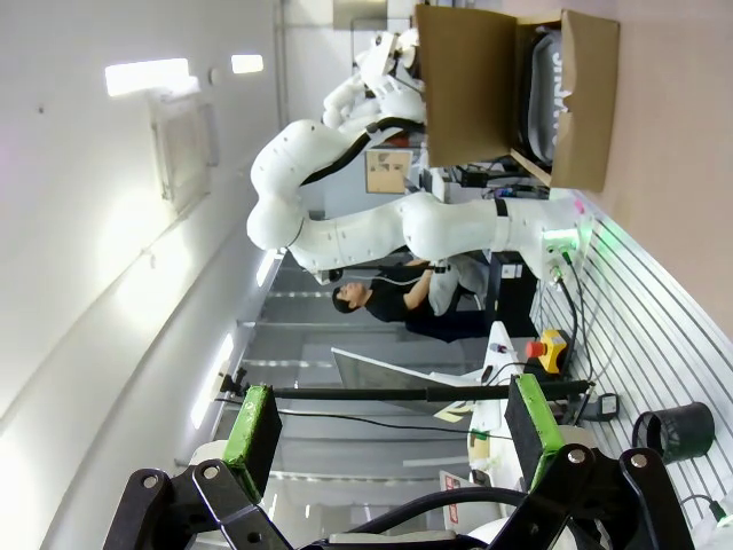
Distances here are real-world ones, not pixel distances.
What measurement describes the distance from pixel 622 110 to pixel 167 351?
110.81 inches

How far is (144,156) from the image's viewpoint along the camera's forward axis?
2.229 meters

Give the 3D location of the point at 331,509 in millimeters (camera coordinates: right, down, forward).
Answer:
(-243, 1569, 2609)

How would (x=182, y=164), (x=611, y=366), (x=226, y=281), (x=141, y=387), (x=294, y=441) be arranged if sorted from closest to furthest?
1. (x=611, y=366)
2. (x=141, y=387)
3. (x=182, y=164)
4. (x=294, y=441)
5. (x=226, y=281)

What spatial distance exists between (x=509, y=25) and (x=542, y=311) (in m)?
0.741

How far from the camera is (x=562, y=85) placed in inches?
18.53

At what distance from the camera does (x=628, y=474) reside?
81mm

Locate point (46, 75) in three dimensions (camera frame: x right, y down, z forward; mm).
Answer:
(-1461, -952, 1316)

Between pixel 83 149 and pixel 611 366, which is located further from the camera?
pixel 83 149

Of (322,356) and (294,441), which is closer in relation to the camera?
(294,441)

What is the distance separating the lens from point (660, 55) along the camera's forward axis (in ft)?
1.076

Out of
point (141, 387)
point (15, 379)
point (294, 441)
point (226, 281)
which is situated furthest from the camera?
point (226, 281)

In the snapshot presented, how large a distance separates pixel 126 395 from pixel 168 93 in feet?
6.450

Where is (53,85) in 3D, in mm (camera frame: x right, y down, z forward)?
(-1454, -921, 1378)

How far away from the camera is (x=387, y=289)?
2889 mm

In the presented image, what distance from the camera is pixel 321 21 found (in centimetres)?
455.2

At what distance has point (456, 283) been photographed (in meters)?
2.858

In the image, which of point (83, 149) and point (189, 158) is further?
point (189, 158)

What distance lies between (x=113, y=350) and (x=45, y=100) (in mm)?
1374

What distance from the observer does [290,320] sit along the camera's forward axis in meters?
4.251

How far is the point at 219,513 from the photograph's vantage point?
0.265ft

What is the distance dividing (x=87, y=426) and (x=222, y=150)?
250.7 centimetres

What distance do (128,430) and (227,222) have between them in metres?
2.040
